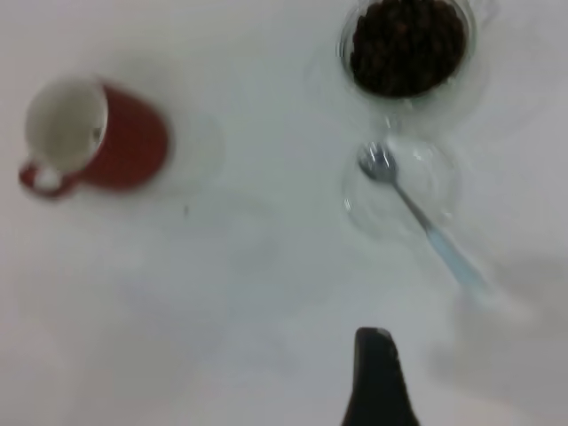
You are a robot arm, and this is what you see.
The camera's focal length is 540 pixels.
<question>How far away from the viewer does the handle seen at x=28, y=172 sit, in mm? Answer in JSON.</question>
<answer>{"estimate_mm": 444}</answer>
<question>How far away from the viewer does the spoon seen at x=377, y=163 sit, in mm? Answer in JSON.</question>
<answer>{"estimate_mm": 421}</answer>
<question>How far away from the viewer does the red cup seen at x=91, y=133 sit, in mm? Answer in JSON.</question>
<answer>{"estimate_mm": 439}</answer>
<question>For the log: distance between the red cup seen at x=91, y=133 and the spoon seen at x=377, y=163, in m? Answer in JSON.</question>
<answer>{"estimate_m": 0.23}</answer>
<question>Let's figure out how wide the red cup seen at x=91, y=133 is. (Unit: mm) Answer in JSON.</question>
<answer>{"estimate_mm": 112}</answer>
